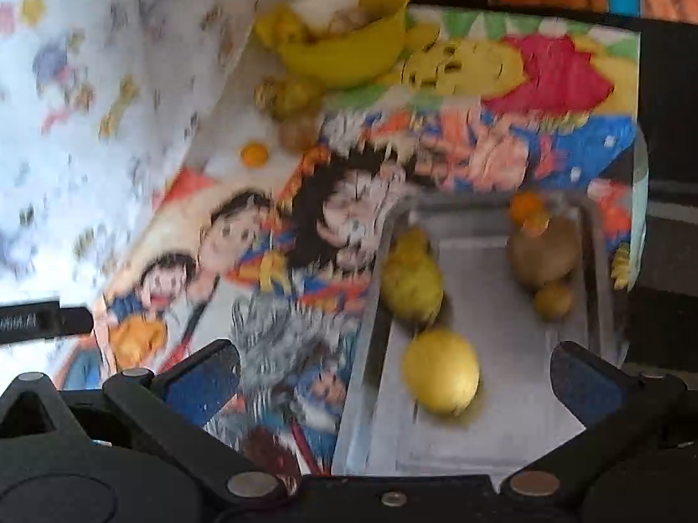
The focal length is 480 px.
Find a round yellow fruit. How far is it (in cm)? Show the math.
Position in the image: (441, 362)
Endpoints: (440, 329), (440, 414)
Apparent span = 414 − 329 = 85 px
True span ≈ 6.1 cm
Depth = focal length × true span ÷ apparent span = 480 × 6.1 ÷ 85 = 34.4 cm
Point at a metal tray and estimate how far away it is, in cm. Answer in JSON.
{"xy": [516, 420], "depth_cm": 32.8}
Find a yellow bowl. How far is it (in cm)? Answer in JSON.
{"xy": [358, 57], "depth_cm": 56.2}
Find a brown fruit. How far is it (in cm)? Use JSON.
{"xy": [544, 257], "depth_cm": 36.0}
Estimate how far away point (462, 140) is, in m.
0.505
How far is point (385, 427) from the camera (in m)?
0.345
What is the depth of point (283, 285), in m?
0.444
